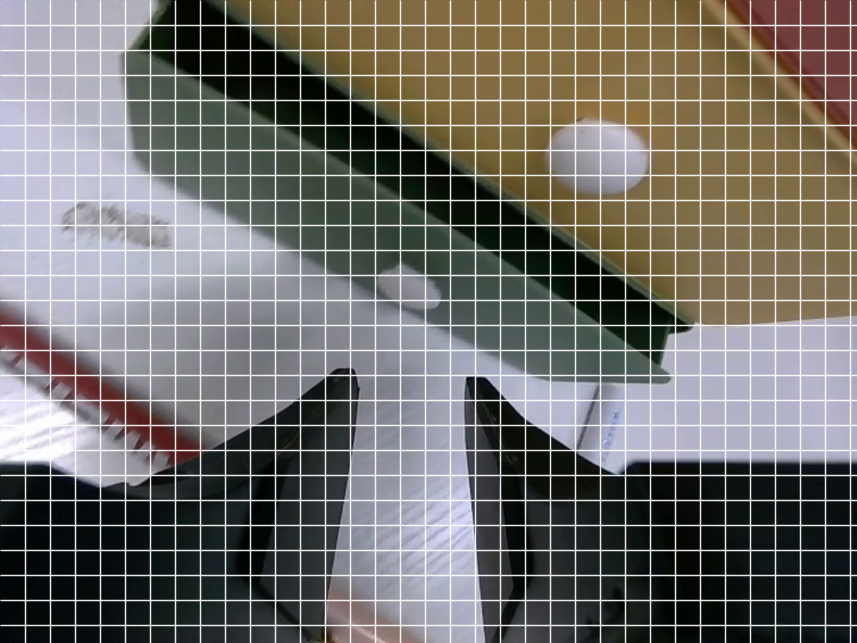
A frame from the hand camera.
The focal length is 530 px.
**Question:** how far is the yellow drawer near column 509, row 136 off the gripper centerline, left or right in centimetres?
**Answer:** Best guess: 2.5 cm to the right.

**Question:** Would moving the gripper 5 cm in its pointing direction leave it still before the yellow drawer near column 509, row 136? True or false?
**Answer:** False.

